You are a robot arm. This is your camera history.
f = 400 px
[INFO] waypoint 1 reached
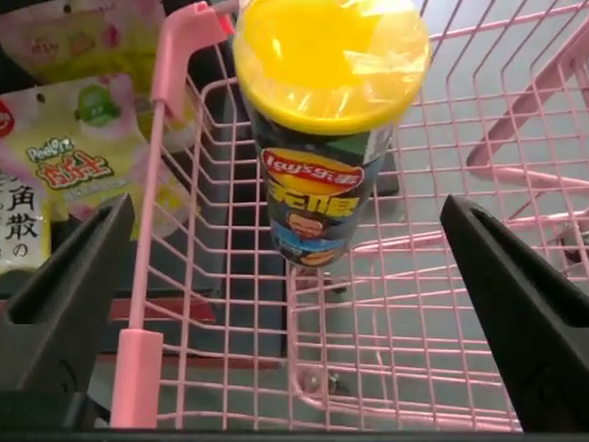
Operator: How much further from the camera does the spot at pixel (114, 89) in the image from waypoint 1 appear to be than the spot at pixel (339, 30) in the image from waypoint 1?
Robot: 16.6 cm
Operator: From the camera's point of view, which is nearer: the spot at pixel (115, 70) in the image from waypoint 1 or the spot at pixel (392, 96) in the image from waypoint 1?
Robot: the spot at pixel (392, 96) in the image from waypoint 1
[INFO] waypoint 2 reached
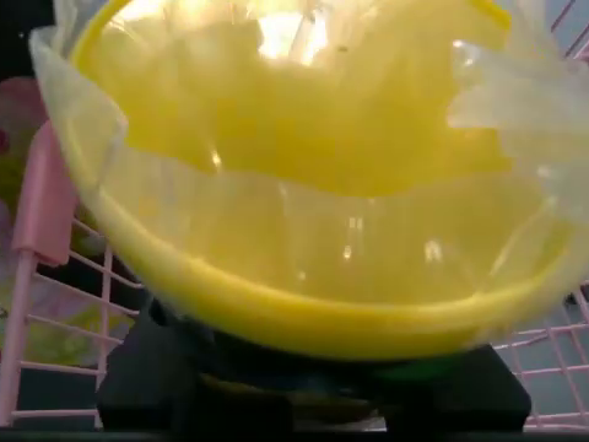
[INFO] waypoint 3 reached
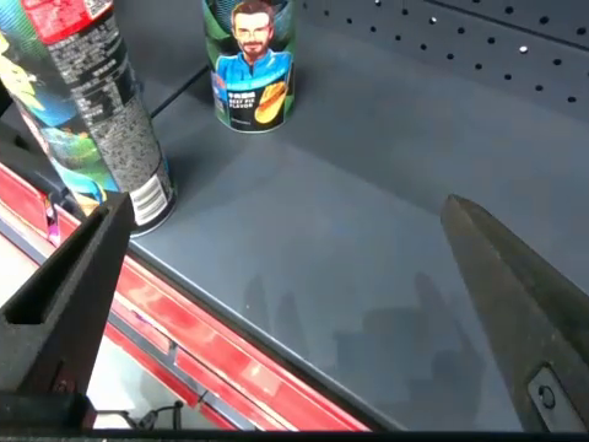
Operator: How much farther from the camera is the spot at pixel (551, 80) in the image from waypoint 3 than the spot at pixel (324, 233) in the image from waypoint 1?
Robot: 8.4 cm
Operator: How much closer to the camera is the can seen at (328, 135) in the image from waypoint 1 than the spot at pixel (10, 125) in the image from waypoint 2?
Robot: 13.7 cm
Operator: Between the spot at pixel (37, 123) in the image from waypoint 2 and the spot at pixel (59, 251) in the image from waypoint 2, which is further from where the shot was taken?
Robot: the spot at pixel (37, 123) in the image from waypoint 2
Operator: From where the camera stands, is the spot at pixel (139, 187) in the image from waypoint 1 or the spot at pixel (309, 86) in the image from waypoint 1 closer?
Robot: the spot at pixel (309, 86) in the image from waypoint 1
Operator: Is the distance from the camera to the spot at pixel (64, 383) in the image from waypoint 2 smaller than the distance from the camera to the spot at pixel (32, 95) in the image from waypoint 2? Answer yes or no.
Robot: no
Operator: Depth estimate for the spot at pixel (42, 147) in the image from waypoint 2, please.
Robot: 20.3 cm
